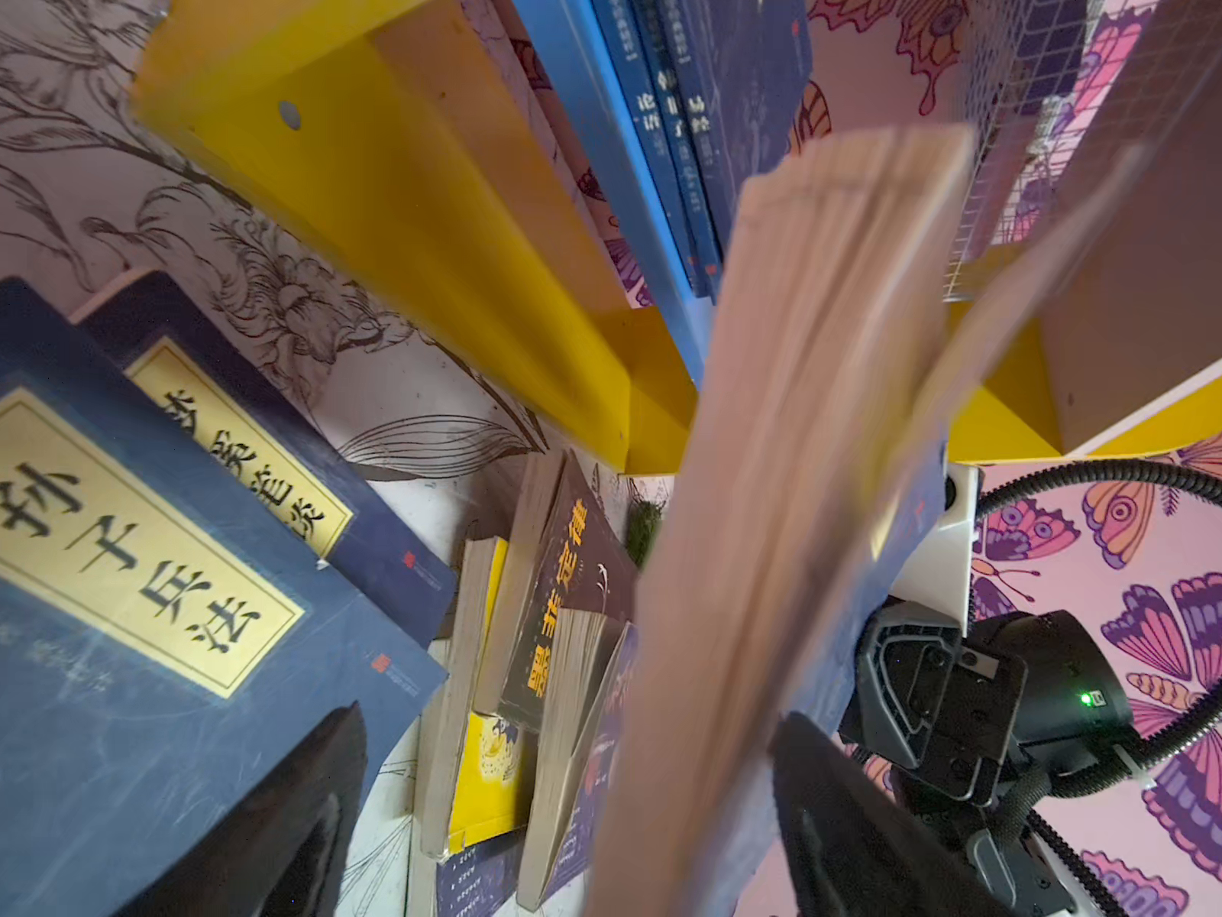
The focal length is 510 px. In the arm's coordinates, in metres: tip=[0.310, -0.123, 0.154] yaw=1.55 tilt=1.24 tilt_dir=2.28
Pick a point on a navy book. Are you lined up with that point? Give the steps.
Navy book: at (114, 644)
Spot straight below the gripper: (171, 688)
Error right in the picture: about -0.015 m
Error up in the picture: about 0.013 m
Picture right, in the arm's axes = (cos(yaw), sin(yaw)) = (cos(1.55), sin(1.55)) = (0.021, 1.000)
Picture up, in the arm's axes = (-sin(yaw), cos(yaw)) = (-1.000, 0.021)
Move = error right * picture right + error up * picture up = -0.015 * (0.021, 1.000) + 0.013 * (-1.000, 0.021) = (-0.013, -0.015) m
Goal = tip + move = (0.310, -0.123) + (-0.013, -0.015) = (0.297, -0.138) m
Length of the move = sqrt((-0.013)^2 + (-0.015)^2) = 0.01985 m
Lined up (within 0.02 m)? 0.01985 < 0.02, so yes
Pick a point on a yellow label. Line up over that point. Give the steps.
Yellow label: at (11, 491)
Spot straight below the gripper: (171, 688)
Error right in the picture: about -0.042 m
Error up in the picture: about 0.045 m
Picture right, in the arm's axes = (cos(yaw), sin(yaw)) = (cos(1.55), sin(1.55)) = (0.021, 1.000)
Picture up, in the arm's axes = (-sin(yaw), cos(yaw)) = (-1.000, 0.021)
Move = error right * picture right + error up * picture up = -0.042 * (0.021, 1.000) + 0.045 * (-1.000, 0.021) = (-0.046, -0.041) m
Goal = tip + move = (0.310, -0.123) + (-0.046, -0.041) = (0.264, -0.164) m
Length of the move = sqrt((-0.046)^2 + (-0.041)^2) = 0.062 m
Lined up before the move (within 0.02 m)? 0.062 >= 0.02, so no
